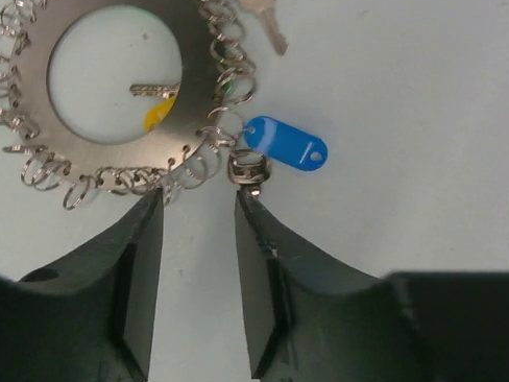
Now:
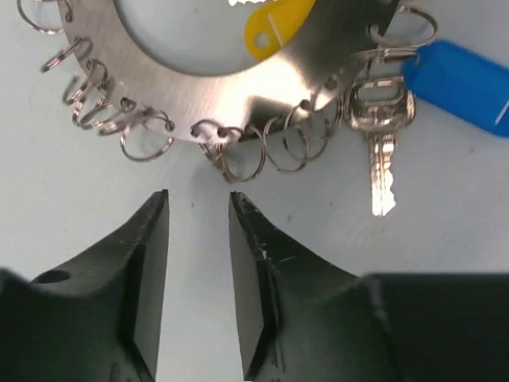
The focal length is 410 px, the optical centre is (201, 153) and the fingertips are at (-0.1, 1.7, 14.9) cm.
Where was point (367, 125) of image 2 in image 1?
[242, 180]
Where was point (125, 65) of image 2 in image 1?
[56, 137]
